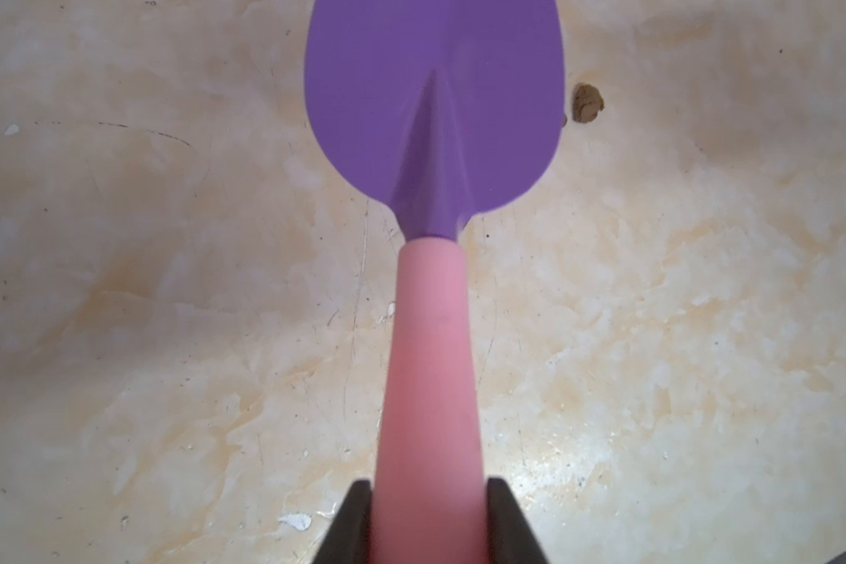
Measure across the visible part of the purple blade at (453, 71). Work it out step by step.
Actual size ≈ 7.1 cm
Edges: (305, 71), (563, 71)
Size in pixels = 563 - 305 = 258 px
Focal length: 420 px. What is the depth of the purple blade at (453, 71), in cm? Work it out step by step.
Depth = focal length × actual size / size in pixels = 420 × 7.1 / 258 = 11.6 cm
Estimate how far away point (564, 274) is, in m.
0.277
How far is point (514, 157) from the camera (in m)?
0.115
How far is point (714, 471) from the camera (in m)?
0.280
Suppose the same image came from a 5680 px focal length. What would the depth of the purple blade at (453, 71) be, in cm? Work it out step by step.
Depth = focal length × actual size / size in pixels = 5680 × 7.1 / 258 = 156.3 cm
